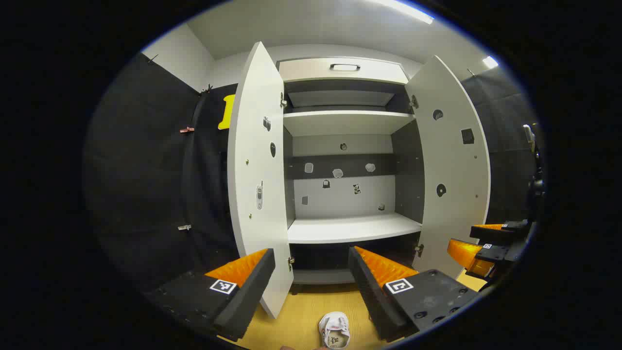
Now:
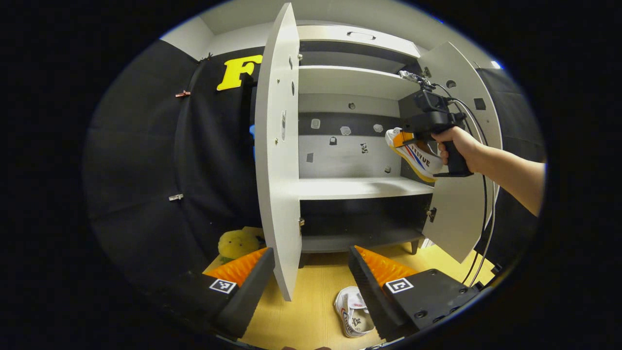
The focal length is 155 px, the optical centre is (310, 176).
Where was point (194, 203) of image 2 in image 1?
[201, 234]
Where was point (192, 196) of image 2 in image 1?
[200, 228]
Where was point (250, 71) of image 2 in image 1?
hidden
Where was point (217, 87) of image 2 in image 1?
[219, 126]
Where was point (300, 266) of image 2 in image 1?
[291, 293]
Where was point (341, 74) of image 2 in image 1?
[327, 119]
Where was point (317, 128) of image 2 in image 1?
[310, 172]
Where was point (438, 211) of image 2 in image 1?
[425, 247]
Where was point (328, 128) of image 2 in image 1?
[321, 171]
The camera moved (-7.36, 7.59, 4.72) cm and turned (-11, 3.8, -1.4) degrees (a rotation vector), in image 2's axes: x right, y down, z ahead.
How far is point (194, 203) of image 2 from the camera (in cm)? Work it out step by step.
In image 1: (201, 234)
Lens distortion: too large to triangulate
Estimated depth ≈ 74.3 cm
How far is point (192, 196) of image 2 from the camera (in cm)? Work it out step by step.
In image 1: (200, 228)
Lens distortion: too large to triangulate
Estimated depth ≈ 74.0 cm
